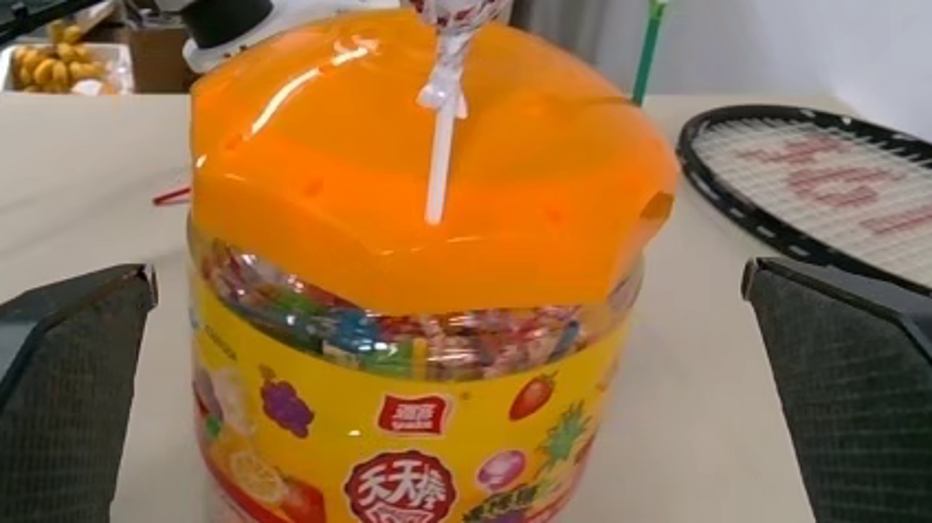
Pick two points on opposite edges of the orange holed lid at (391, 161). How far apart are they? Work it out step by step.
Physical size ≈ 13.8 cm
Edges: (194, 161), (675, 161)
Apparent size = 675 - 194 = 481 px
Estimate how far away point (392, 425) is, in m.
0.234
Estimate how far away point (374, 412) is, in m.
0.232
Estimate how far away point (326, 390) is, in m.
0.232
